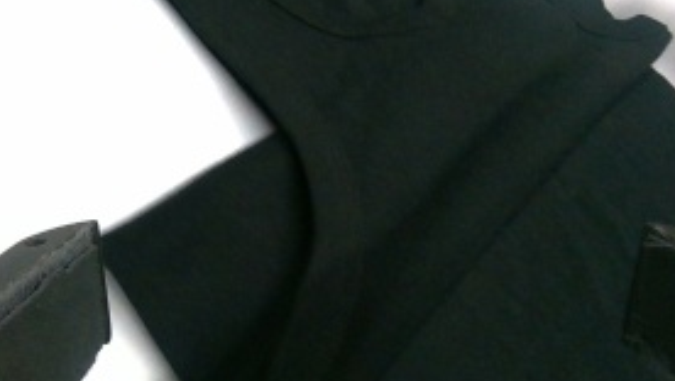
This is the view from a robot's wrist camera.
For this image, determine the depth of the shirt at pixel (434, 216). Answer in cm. The camera is 20.0 centimeters from the shirt at pixel (434, 216).
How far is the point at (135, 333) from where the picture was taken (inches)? That's 5.5 inches.
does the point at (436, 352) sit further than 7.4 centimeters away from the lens yes
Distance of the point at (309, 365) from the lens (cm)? Looks like 15.3 centimeters.
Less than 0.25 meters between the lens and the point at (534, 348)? yes
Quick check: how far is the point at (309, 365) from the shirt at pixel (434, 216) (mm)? Approximately 77 millimeters.
